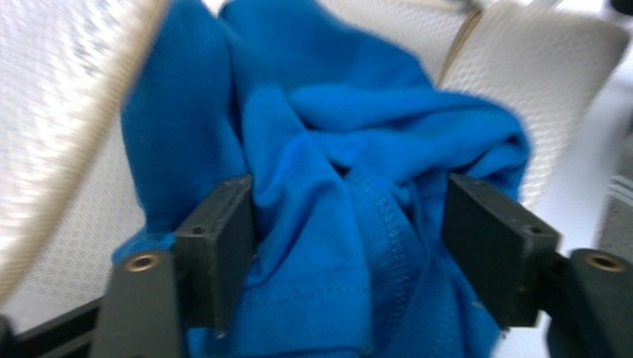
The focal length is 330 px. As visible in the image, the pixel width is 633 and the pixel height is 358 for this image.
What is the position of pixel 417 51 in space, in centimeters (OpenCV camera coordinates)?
(6.1, -7.8, 19.7)

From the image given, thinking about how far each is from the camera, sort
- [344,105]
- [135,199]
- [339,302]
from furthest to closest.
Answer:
[135,199], [344,105], [339,302]

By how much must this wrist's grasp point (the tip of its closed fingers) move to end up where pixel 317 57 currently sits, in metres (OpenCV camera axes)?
(-0.009, -0.053, 0.007)

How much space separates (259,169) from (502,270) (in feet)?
0.210

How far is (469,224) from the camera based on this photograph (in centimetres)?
8.2

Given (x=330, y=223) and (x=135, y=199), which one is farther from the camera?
(x=135, y=199)

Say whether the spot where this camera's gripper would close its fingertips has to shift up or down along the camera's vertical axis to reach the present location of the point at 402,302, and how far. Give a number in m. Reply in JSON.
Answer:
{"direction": "down", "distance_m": 0.026}

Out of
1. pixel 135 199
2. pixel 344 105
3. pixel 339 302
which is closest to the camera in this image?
pixel 339 302

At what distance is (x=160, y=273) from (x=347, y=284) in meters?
0.040

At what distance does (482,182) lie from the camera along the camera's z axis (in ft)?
0.288

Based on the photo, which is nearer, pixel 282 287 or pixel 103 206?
pixel 282 287

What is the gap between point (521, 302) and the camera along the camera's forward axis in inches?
2.60

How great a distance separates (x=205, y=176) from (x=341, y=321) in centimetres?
5.3

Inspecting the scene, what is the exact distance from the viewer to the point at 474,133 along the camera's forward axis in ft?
0.325

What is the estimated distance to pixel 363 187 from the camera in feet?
0.299

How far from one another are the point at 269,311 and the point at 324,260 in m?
0.018

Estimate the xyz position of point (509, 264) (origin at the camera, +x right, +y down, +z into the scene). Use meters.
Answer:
(0.040, 0.018, 0.067)

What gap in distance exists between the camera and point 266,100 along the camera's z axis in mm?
96

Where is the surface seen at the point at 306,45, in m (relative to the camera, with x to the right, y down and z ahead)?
(-0.004, -0.050, 0.120)

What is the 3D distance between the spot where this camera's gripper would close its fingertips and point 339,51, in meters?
0.056

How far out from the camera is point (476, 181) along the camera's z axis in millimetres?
89

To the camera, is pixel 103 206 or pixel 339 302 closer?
pixel 339 302

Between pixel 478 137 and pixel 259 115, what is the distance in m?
0.067

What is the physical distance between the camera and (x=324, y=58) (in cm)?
12.1

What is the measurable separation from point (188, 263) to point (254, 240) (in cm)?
2.5

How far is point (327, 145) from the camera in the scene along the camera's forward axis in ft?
0.324

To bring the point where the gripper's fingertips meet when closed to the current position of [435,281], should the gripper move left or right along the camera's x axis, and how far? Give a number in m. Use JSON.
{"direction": "right", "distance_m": 0.023}
